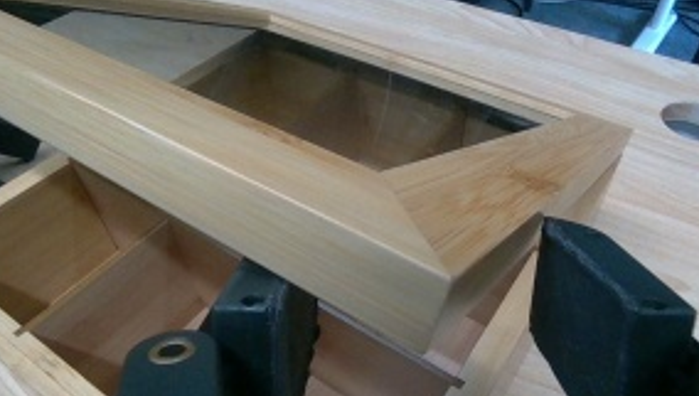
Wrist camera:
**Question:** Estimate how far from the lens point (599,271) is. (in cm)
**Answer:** 7.7

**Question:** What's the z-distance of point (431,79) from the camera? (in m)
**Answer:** 0.295

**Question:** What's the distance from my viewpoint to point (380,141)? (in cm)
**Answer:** 32.0

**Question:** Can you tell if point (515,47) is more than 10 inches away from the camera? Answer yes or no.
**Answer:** yes

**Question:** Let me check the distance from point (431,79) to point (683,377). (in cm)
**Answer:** 24.5

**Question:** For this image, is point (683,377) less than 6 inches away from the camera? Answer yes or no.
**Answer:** yes

